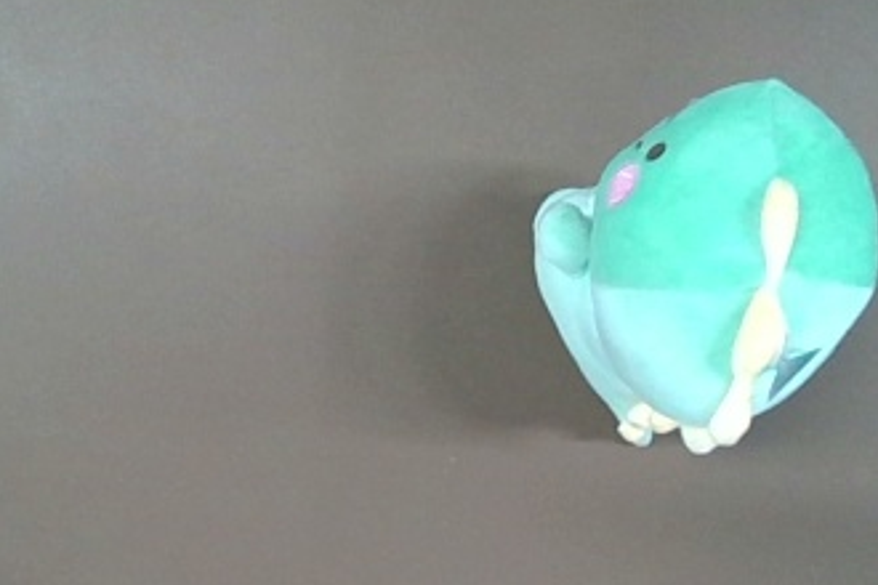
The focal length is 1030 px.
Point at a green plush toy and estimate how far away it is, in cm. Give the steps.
Pixel: (703, 277)
Edges: (639, 141), (800, 385)
Apparent span = sqrt((800 - 639)^2 + (385 - 141)^2) = 292 px
Physical span: about 10.7 cm
Distance = focal length * physical span / apparent span = 1030 * 10.7 / 292 = 37.7 cm
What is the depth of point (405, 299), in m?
0.542
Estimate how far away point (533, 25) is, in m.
0.513
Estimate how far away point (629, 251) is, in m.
0.374
